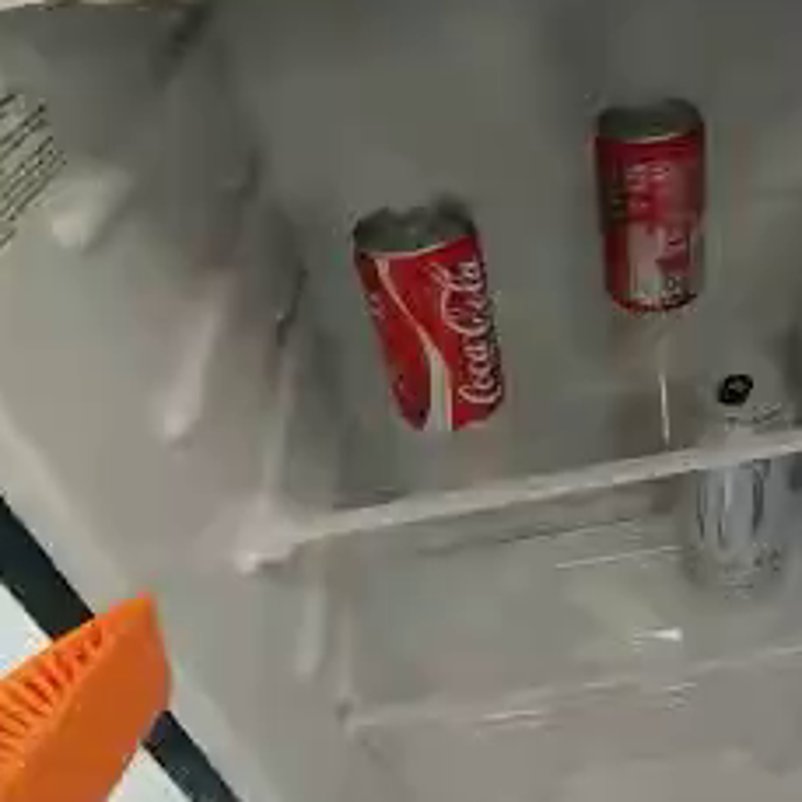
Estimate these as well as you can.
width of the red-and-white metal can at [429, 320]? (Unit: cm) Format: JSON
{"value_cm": 5.4}
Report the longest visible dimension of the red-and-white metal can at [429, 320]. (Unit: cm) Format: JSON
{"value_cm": 11.0}
